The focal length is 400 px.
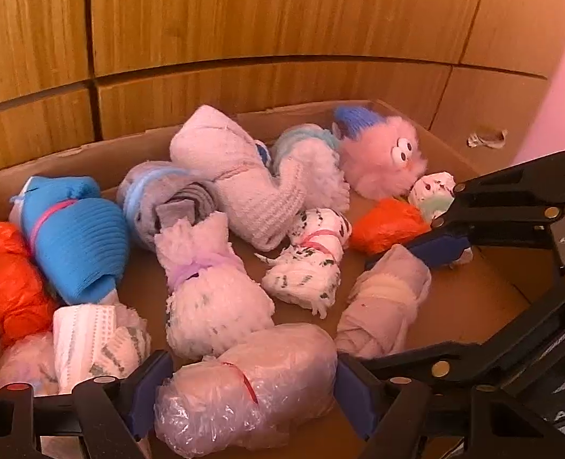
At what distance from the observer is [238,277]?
174 mm

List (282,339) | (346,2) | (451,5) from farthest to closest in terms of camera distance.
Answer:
(451,5) → (346,2) → (282,339)

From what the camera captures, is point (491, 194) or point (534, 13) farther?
point (534, 13)

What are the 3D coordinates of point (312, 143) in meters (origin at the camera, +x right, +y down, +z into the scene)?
(0.019, -0.054, 0.246)

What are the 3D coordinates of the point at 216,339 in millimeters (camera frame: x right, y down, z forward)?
(-26, 44, 157)

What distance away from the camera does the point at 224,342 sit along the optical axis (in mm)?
156

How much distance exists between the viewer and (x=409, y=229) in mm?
225

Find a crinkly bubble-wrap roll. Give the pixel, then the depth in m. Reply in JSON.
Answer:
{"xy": [249, 389], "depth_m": 0.119}

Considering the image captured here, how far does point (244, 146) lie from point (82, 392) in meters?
0.18

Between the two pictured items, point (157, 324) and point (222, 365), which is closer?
point (222, 365)

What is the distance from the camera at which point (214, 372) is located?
0.12 metres

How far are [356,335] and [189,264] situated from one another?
0.260 ft

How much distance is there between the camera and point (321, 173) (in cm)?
24.9

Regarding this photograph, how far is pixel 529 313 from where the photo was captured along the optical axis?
11.9 centimetres

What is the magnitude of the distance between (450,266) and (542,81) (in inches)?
18.26

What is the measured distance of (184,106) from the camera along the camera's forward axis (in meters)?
0.25

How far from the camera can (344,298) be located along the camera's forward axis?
0.709 ft

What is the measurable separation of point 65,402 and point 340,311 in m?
0.15
